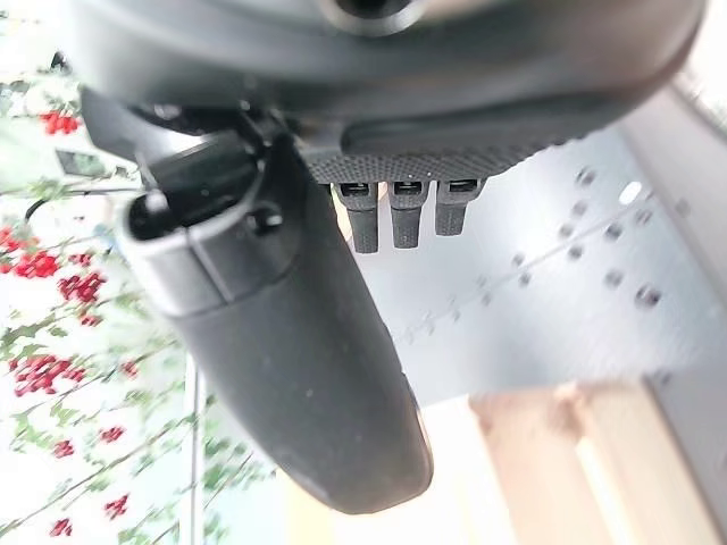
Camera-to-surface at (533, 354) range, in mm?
277
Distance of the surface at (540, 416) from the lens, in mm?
213
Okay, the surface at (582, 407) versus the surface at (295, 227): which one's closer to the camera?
surface at (295, 227)
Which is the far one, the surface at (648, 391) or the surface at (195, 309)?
surface at (648, 391)
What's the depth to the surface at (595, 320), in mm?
235
